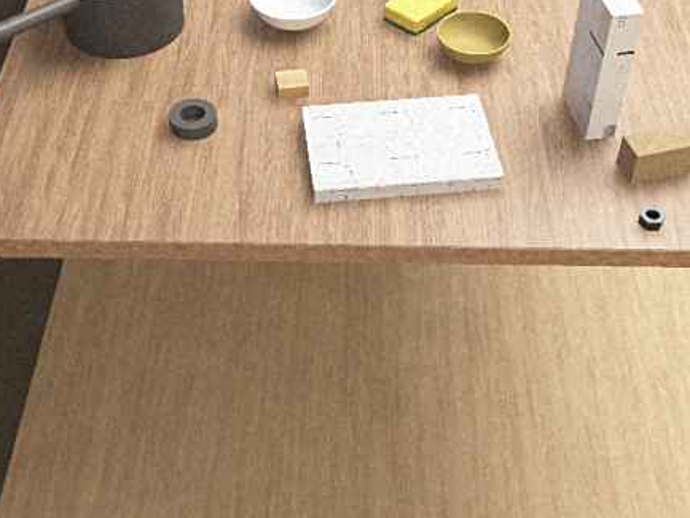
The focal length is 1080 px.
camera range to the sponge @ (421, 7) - 5 feet
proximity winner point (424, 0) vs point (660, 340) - point (424, 0)
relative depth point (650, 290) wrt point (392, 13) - 2 feet
